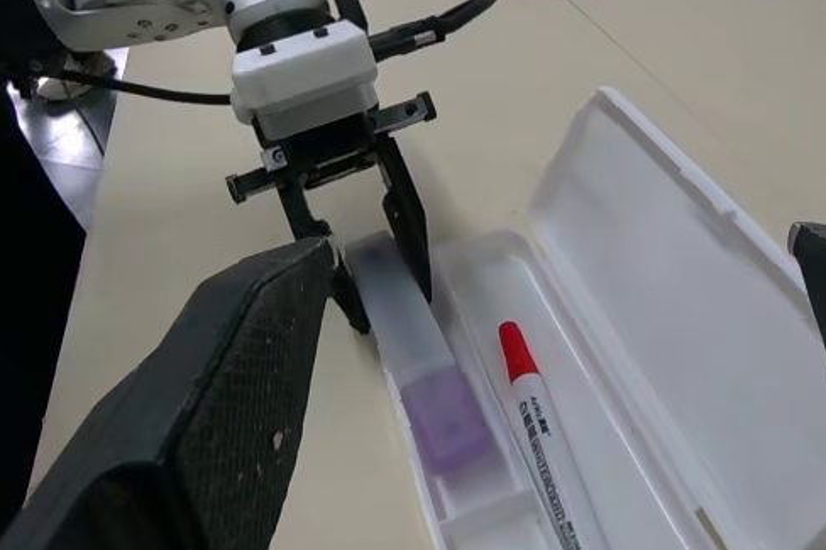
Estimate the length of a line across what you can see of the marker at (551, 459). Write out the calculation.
Real size ≈ 1.7 cm
Opposite edges: (531, 467), (570, 452)
Apparent size = √((570 − 531)² + (467 − 452)²) = 42 px
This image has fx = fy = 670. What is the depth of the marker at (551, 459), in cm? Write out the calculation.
Distance = focal length × real size ÷ apparent size = 670 × 1.7 ÷ 42 = 27.1 cm
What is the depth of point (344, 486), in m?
0.260
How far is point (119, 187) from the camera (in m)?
0.436
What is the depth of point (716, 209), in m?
0.235
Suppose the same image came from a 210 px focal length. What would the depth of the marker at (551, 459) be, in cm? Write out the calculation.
Distance = focal length × real size ÷ apparent size = 210 × 1.7 ÷ 42 = 8.5 cm
